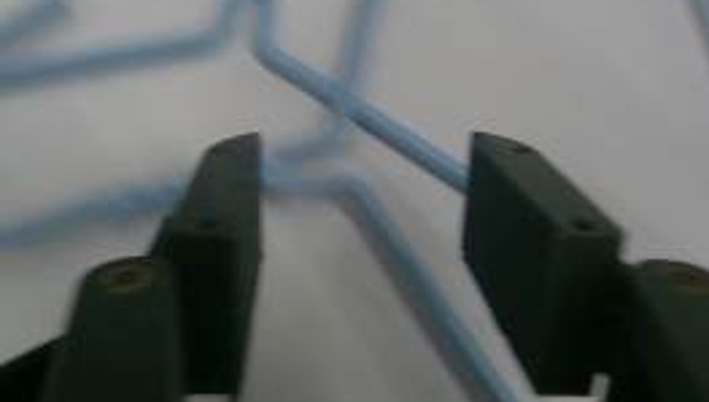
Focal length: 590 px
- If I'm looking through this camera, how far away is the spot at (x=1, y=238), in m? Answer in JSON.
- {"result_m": 0.128}
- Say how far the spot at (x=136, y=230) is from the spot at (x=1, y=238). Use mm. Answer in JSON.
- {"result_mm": 31}
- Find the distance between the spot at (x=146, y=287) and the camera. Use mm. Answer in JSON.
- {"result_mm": 67}
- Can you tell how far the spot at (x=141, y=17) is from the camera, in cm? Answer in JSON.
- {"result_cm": 14.0}
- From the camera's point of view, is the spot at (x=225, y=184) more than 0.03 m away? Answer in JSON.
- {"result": true}
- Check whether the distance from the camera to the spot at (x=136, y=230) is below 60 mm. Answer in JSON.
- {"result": false}
